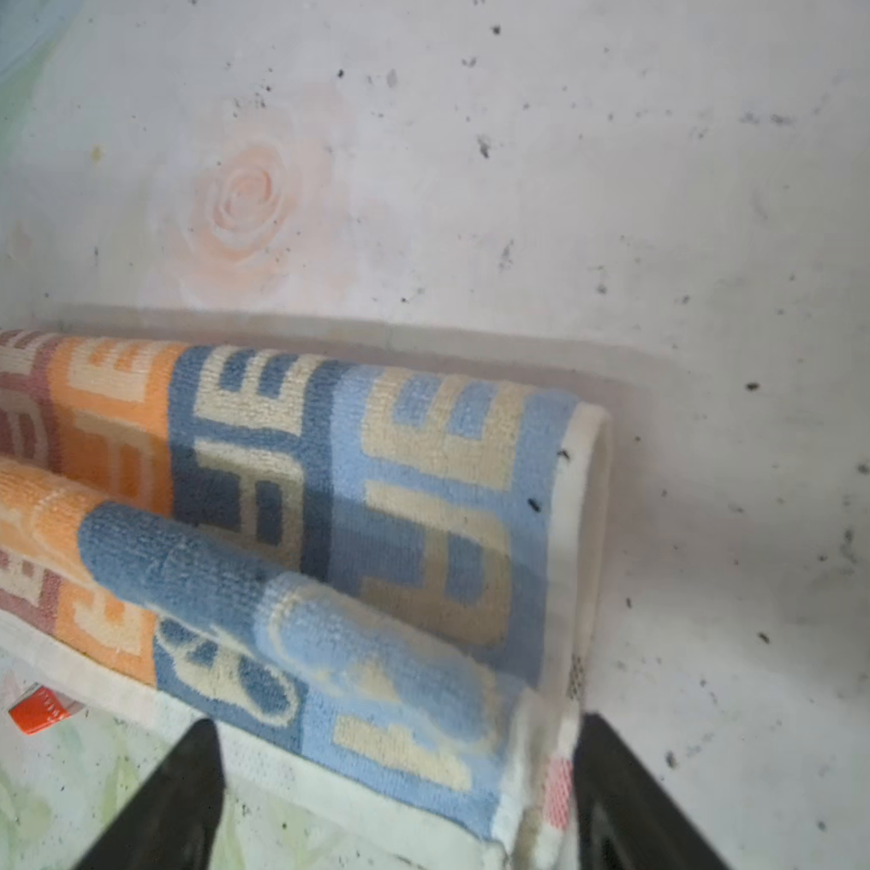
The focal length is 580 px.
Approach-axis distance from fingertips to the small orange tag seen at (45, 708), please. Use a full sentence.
Ignoring sideways offset, the small orange tag seen at (45, 708) is ahead of the fingertips along the gripper's axis by 99 millimetres.

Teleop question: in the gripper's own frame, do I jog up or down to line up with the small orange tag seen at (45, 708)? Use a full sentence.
In the gripper's frame, the vertical direction toward the small orange tag seen at (45, 708) is down.

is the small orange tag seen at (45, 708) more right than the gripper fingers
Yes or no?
No

